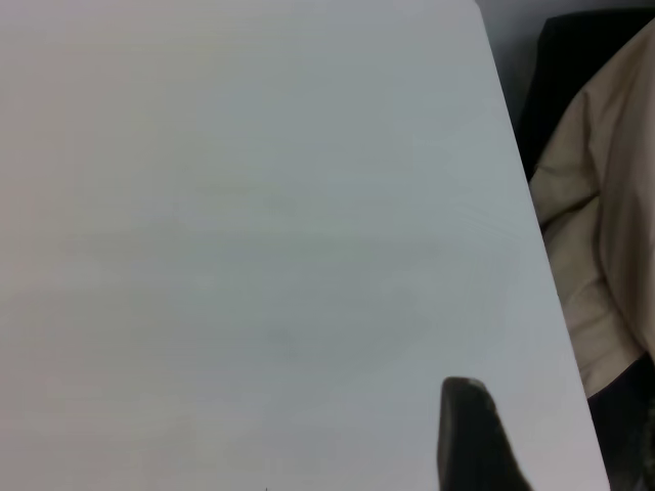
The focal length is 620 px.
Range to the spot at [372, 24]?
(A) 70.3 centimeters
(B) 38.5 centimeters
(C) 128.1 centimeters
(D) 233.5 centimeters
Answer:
A
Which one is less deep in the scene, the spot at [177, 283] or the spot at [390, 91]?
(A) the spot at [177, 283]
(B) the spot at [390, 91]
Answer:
A
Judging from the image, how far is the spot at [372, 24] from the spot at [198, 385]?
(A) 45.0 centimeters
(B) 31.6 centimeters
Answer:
A
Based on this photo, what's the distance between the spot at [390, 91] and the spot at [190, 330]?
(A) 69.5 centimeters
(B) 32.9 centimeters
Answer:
B
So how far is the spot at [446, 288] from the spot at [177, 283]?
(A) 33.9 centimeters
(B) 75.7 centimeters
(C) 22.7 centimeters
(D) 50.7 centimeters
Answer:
C
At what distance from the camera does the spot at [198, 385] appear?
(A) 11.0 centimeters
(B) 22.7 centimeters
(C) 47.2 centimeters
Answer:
C
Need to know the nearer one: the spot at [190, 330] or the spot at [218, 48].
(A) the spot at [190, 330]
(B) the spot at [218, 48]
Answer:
A
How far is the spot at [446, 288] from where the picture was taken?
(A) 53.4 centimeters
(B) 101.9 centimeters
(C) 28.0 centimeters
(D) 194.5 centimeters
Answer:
A
